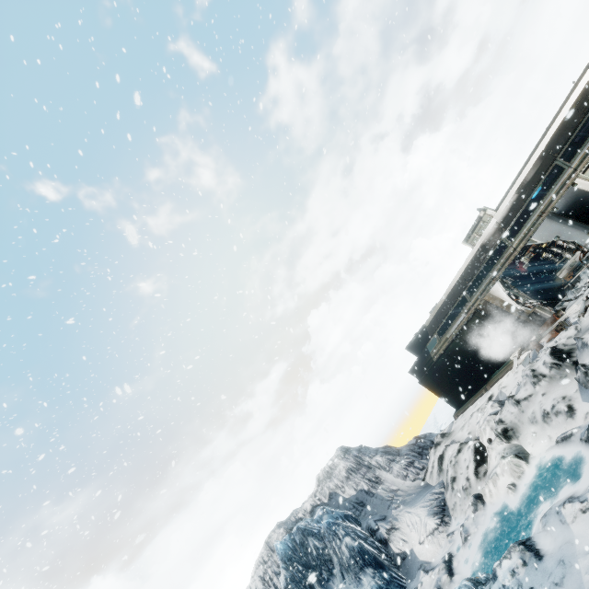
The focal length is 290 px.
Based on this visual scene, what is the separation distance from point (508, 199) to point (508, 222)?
4.35 feet

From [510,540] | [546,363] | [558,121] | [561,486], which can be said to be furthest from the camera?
[558,121]

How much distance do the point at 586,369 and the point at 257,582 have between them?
2165 cm

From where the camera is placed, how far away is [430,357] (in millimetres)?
19484

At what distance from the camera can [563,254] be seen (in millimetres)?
17516

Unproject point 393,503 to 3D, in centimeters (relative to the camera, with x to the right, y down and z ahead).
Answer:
(559, 1183, 1664)

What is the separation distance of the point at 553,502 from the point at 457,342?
9577mm

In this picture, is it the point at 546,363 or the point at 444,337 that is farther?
the point at 444,337

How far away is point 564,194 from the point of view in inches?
449

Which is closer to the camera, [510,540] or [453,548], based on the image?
[510,540]

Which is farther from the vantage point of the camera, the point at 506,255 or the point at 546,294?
the point at 546,294

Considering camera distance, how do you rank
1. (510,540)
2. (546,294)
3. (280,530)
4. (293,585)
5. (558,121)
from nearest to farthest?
1. (510,540)
2. (558,121)
3. (293,585)
4. (546,294)
5. (280,530)

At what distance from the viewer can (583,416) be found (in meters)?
8.88

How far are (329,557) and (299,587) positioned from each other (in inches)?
78.0

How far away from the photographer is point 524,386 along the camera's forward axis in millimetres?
11672

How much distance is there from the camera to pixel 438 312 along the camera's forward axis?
20.0m

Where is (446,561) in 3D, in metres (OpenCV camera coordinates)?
(5.45, 9.57, 10.55)

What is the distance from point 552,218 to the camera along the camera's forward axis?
1177 centimetres

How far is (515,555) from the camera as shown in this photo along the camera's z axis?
750cm

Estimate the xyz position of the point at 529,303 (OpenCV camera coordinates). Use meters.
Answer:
(11.02, 0.41, 13.80)

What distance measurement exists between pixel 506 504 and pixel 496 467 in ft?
3.92

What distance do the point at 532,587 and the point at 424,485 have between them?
1106 cm

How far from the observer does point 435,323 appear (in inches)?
794
